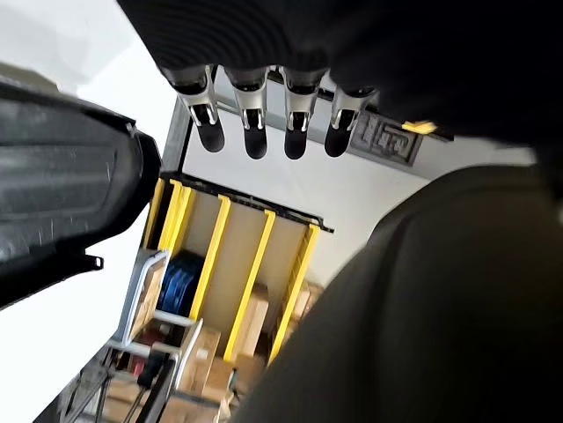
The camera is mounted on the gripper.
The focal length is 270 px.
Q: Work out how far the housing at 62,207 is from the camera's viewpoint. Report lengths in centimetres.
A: around 23.0 cm
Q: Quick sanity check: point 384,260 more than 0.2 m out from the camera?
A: no
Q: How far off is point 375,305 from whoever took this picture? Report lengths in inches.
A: around 3.1 in
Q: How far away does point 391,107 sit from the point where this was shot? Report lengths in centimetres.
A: around 8.2 cm
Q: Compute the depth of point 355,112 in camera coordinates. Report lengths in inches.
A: around 5.2 in
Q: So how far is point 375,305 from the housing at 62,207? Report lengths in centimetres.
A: around 27.0 cm
